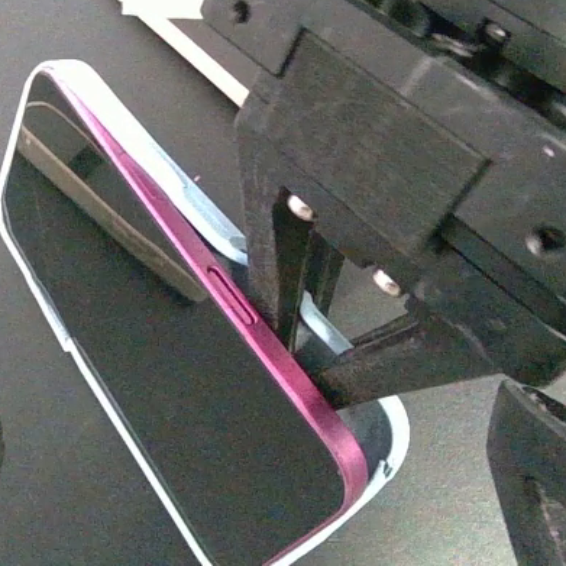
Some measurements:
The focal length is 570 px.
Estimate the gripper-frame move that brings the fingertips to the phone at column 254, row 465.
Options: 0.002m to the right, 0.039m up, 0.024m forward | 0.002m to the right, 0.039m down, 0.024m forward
0.002m to the right, 0.039m down, 0.024m forward
